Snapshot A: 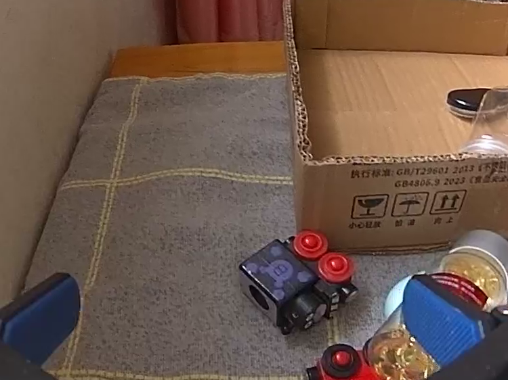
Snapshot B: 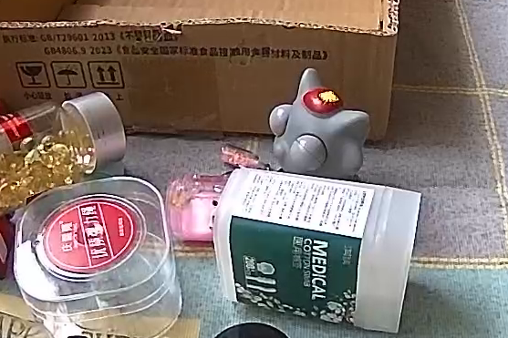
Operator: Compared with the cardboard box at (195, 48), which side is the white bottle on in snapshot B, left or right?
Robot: right
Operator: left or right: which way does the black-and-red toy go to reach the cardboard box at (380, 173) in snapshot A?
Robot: right
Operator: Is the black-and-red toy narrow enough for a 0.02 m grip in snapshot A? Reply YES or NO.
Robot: NO
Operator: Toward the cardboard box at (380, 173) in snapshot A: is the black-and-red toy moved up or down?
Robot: up
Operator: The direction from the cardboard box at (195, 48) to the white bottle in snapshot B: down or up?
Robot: down
